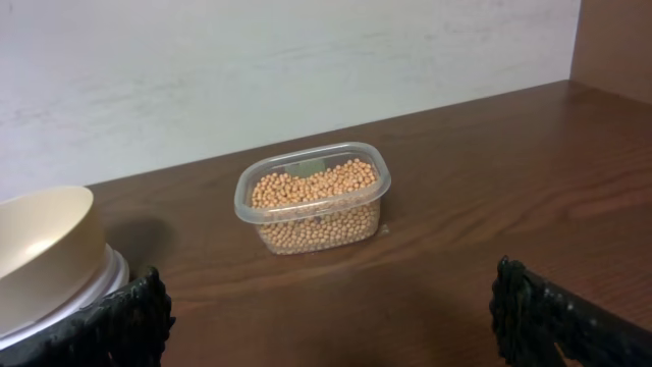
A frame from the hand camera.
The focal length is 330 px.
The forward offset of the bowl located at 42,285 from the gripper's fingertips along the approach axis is 132 mm.
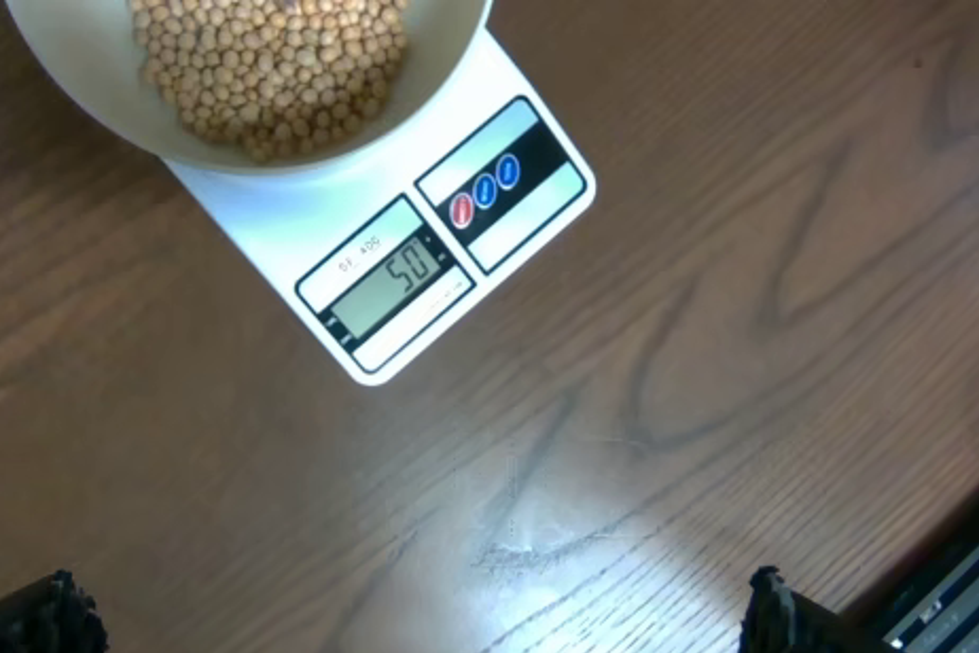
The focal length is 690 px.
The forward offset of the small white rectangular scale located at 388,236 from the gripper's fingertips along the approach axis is 244 mm.
